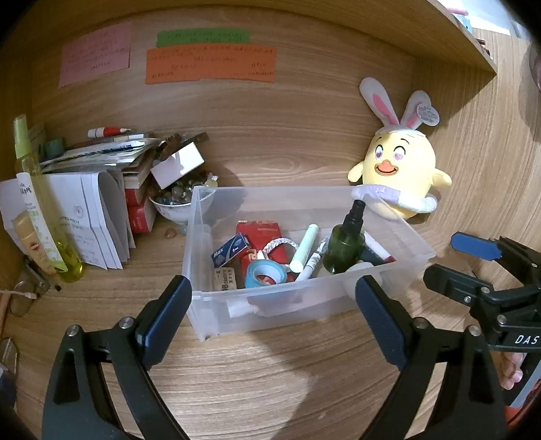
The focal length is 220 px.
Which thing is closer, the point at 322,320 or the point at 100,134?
the point at 322,320

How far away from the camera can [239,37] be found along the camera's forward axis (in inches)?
9.64

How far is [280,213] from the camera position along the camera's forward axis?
30.6cm

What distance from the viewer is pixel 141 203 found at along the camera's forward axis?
259 mm

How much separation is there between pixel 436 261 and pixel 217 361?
35.9 cm

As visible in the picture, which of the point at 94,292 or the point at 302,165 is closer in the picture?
the point at 94,292

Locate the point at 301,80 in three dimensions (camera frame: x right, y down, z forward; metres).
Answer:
(0.052, -0.238, 0.313)

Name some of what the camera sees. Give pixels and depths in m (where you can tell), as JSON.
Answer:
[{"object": "small blue box", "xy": [231, 250], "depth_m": 0.247}, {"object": "clear plastic bin", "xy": [274, 308]}, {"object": "tall yellow-green spray bottle", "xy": [45, 209]}, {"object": "pale green tube", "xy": [304, 248], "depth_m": 0.256}]

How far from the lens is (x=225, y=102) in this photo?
305 millimetres

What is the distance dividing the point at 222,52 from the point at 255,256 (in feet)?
0.999

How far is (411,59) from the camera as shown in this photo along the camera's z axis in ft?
0.993

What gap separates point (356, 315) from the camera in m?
0.211

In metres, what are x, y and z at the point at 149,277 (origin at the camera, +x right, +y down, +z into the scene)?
(-0.148, 0.071, 0.228)

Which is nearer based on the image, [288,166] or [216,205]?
[216,205]

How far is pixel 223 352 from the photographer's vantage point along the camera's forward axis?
0.169 m

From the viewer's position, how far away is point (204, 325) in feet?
0.531

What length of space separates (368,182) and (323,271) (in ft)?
0.689

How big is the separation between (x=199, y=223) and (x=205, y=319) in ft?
0.395
